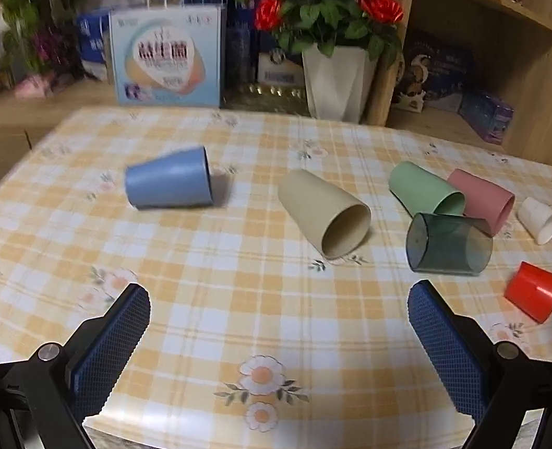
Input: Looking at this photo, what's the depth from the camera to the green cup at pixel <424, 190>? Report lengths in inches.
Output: 15.1 in
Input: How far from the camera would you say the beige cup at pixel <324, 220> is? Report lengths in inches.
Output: 12.8 in
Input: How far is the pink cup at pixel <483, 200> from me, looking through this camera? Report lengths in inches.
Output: 15.3 in
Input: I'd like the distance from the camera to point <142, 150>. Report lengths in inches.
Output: 19.6 in
